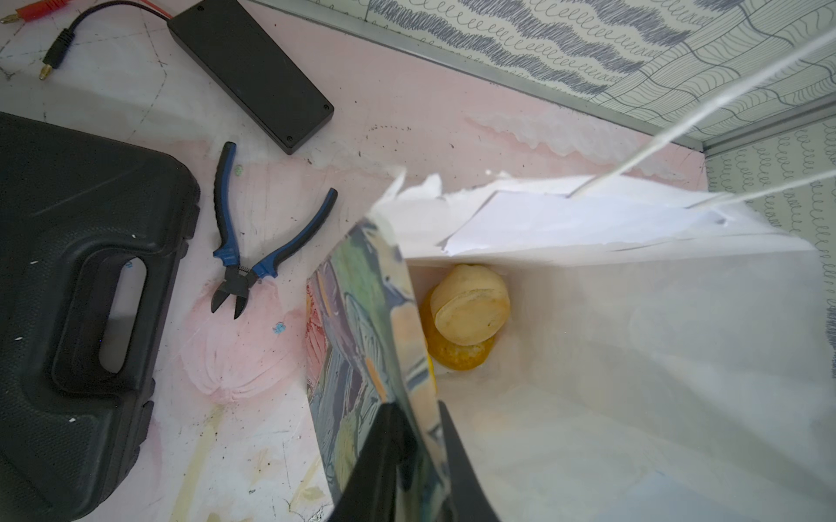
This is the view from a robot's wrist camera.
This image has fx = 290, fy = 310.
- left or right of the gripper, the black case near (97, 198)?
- left
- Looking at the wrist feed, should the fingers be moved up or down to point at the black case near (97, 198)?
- up
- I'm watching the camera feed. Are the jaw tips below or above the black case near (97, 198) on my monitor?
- below
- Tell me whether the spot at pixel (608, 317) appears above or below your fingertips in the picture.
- above
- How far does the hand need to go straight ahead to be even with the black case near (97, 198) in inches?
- 5.1 inches
